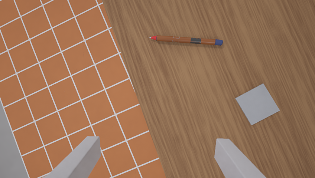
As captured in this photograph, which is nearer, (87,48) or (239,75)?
(239,75)

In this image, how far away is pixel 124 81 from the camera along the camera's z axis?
0.783 feet

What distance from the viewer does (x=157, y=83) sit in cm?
23.1

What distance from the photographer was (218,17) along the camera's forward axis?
0.743 feet

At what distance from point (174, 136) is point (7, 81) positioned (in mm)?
318

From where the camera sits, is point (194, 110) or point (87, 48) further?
point (87, 48)

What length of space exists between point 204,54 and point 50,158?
0.319 m

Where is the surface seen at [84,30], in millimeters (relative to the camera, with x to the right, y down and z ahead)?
(-128, -103, 247)

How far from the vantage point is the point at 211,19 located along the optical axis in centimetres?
22.7

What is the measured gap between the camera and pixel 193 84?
22.7 centimetres

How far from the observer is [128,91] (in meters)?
0.238

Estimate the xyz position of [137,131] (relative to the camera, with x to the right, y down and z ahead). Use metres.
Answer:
(-0.034, 0.071, 0.235)

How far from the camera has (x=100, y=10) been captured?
246 mm

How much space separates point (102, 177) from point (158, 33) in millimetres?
261

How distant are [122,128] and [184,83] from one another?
0.128 metres

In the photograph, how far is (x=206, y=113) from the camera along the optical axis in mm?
224

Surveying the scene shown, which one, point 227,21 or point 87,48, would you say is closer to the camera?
point 227,21
